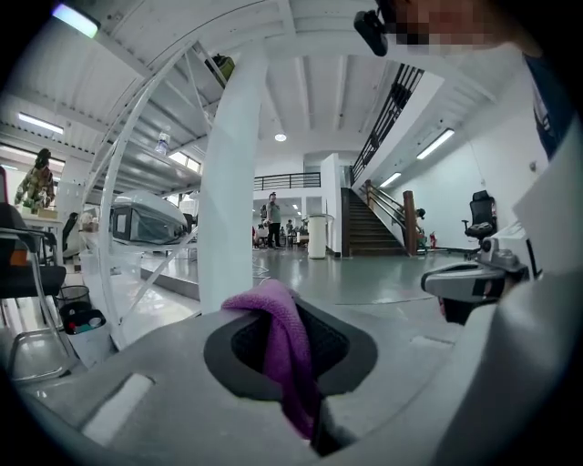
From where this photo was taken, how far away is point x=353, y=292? 82 cm.
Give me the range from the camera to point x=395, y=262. 166 cm.
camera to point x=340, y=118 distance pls 506 cm.
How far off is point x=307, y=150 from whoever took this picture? 623 cm.
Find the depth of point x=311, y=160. 635 cm.
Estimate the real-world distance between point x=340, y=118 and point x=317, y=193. 373 cm.
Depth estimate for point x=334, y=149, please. 600 cm.
